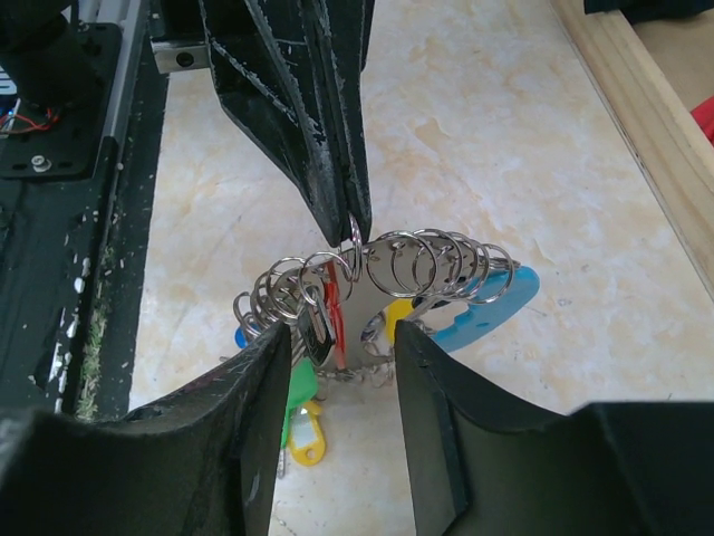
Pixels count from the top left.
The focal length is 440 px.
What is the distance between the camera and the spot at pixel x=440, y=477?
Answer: Close to 74 millimeters.
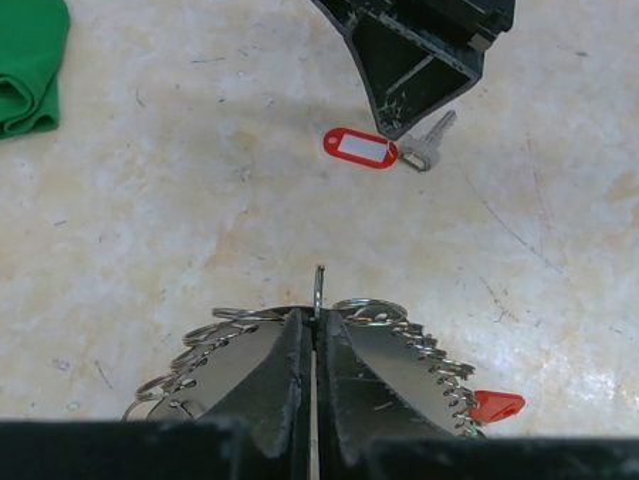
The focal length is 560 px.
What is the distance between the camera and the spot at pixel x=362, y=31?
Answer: Close to 261 millimeters.
